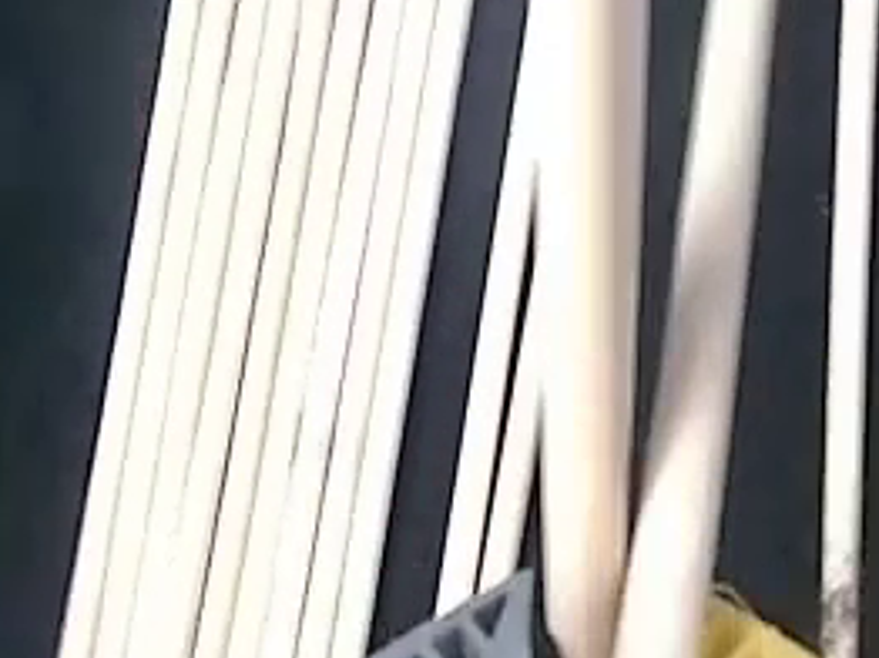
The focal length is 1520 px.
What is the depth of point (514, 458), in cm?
24.4
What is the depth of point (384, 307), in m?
0.249
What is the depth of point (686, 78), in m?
0.254
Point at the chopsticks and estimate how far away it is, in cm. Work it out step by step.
Pixel: (296, 273)
Endpoints: (121, 307), (412, 358)
Apparent size = √((412 − 121)² + (358 − 307)²) = 295 px
Actual size ≈ 5.0 cm
Distance = focal length × actual size ÷ apparent size = 1520 × 5.0 ÷ 295 = 25.8 cm
